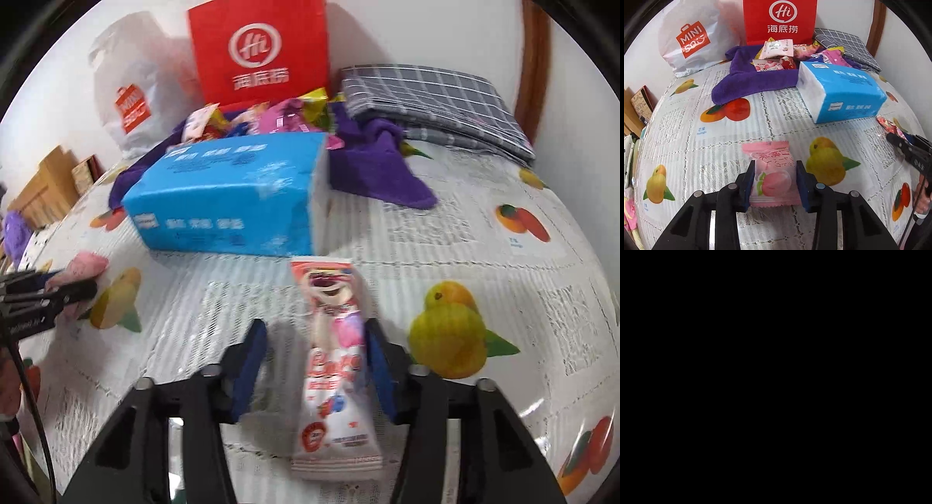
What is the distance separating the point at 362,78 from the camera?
0.32 meters

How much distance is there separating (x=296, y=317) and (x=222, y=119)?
0.29 m

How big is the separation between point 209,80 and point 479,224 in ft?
1.51

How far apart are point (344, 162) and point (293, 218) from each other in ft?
0.30

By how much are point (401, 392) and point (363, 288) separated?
0.08 metres

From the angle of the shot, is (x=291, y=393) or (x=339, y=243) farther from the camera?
(x=339, y=243)

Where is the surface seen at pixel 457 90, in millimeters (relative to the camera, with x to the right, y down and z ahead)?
(276, -339, 309)

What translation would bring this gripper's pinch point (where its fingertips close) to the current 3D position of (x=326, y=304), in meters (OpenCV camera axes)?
(0.005, -0.017, -0.014)

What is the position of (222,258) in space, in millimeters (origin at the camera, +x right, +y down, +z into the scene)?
(-68, -4, 166)

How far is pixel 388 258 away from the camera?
0.16 metres

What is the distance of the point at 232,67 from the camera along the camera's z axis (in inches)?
11.18

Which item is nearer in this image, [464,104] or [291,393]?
[291,393]

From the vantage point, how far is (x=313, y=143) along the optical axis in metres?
0.15

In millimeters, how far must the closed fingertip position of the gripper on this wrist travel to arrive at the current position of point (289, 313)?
19

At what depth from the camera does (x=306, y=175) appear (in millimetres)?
127

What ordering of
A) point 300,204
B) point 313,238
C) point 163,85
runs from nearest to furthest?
1. point 300,204
2. point 313,238
3. point 163,85

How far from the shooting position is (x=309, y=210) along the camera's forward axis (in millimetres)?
132

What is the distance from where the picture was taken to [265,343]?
0.367ft

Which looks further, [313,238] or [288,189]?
[313,238]

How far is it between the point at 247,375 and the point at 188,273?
11.0 cm

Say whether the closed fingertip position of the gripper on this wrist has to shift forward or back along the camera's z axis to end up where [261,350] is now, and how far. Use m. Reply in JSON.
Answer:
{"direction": "back", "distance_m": 0.027}

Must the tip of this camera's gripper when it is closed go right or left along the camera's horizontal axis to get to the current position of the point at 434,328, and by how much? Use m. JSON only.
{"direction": "right", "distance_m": 0.068}

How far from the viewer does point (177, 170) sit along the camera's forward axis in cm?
14.4

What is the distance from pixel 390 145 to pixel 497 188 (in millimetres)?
151

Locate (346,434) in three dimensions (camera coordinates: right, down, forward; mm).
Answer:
(12, 64, 73)

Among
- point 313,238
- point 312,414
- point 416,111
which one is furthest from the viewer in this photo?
point 416,111

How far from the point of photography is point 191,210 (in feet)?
0.46
